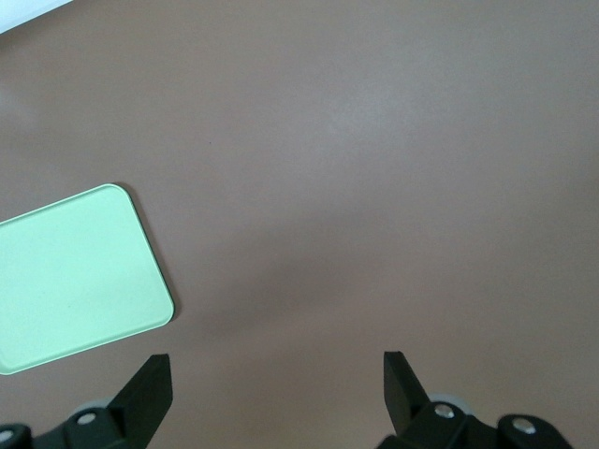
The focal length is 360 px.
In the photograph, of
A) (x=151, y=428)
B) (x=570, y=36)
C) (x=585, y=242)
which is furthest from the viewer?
(x=585, y=242)

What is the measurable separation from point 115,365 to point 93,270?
18.5 centimetres

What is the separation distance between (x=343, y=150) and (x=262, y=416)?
0.507m

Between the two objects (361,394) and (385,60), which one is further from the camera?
(361,394)

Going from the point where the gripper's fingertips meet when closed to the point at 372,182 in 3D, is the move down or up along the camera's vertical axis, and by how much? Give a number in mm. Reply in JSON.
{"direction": "up", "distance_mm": 130}

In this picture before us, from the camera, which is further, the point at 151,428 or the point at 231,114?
the point at 231,114

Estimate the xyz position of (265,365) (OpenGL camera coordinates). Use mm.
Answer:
(-66, -253, -655)

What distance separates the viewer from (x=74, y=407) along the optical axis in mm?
691

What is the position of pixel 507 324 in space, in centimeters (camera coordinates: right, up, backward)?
(35.4, -16.9, -61.8)

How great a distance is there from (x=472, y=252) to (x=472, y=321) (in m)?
0.123

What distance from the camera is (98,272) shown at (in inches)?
25.21

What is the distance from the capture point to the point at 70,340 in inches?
26.15

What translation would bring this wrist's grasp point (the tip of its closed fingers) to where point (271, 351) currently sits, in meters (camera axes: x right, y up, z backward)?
(-0.043, -0.166, -0.486)

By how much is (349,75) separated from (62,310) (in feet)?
2.135

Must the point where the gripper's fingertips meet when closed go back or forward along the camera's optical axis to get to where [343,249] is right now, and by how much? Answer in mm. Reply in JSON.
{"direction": "forward", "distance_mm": 450}

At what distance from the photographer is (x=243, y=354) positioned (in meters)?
0.655

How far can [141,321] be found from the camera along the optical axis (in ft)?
2.134

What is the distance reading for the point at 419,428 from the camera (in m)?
0.097

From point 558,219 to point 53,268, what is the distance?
2.853 feet

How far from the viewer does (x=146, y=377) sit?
0.129 m

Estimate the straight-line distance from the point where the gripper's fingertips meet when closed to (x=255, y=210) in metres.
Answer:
0.461

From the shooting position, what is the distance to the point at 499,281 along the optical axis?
23.90 inches

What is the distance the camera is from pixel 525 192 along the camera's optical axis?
0.582m

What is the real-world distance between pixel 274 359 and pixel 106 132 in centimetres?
49.0

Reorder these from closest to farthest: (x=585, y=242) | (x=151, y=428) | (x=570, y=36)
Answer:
(x=151, y=428) < (x=570, y=36) < (x=585, y=242)

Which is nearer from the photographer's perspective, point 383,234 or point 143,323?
point 383,234

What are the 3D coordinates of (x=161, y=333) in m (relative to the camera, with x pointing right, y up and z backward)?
(-0.256, -0.196, -0.657)
